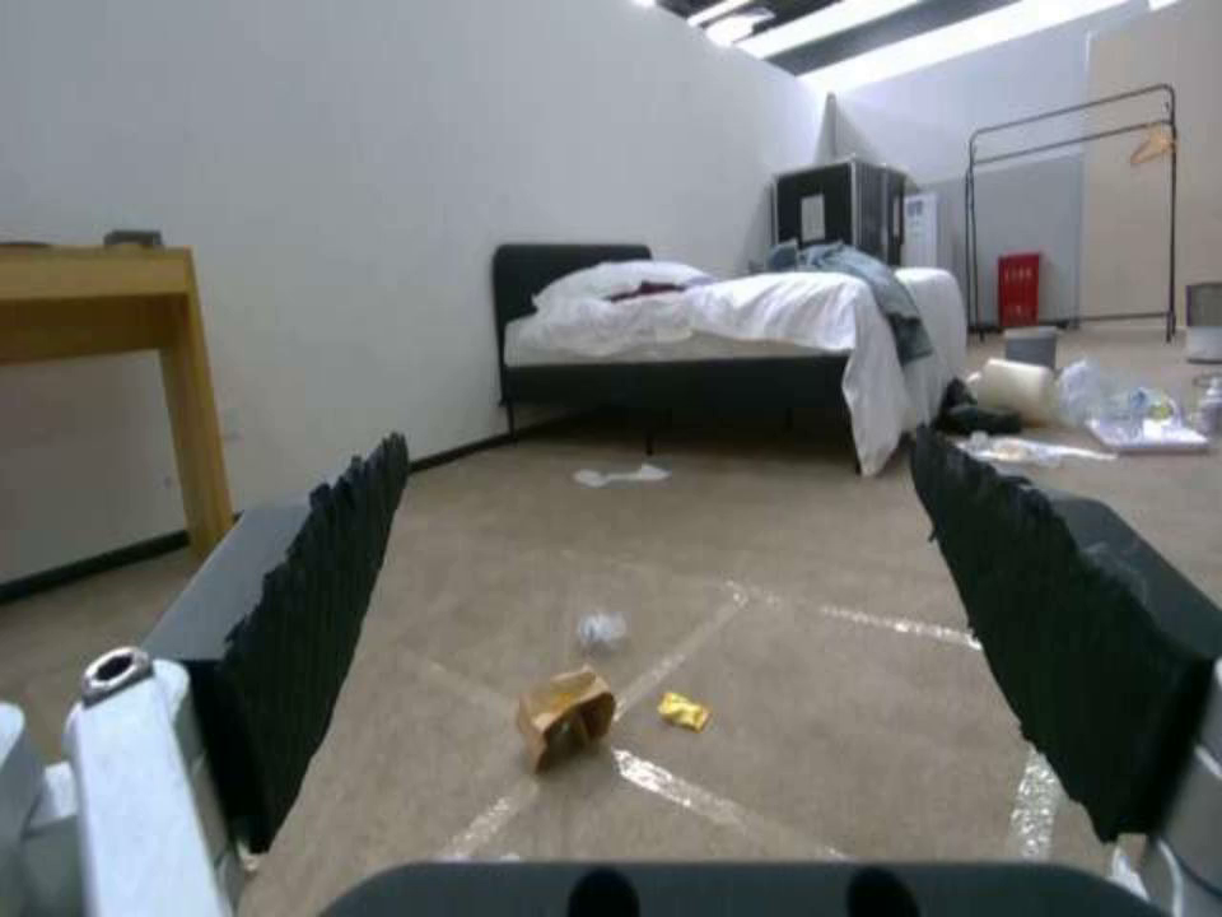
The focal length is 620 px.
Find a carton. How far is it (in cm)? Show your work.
Position in the image: (563, 715)
Endpoints: (522, 738), (610, 690)
Apparent span = sqrt((610 - 522)^2 + (738 - 690)^2) = 100 px
Physical span ≈ 15.1 cm
Distance from the camera = focal length * physical span / apparent span = 620 * 15.1 / 100 = 93.6 cm
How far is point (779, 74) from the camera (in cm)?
601.9
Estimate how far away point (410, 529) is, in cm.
224.8
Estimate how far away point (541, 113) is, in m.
3.681
